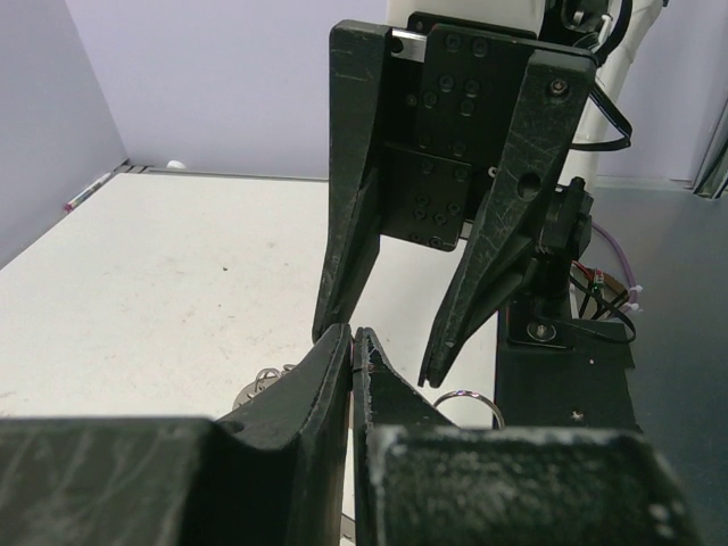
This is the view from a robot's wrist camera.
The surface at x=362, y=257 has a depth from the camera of 20cm.
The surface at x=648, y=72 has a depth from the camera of 68cm.
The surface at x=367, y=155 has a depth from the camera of 19cm.
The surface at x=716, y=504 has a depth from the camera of 39cm.
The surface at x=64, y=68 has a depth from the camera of 84cm.
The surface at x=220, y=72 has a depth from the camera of 84cm.
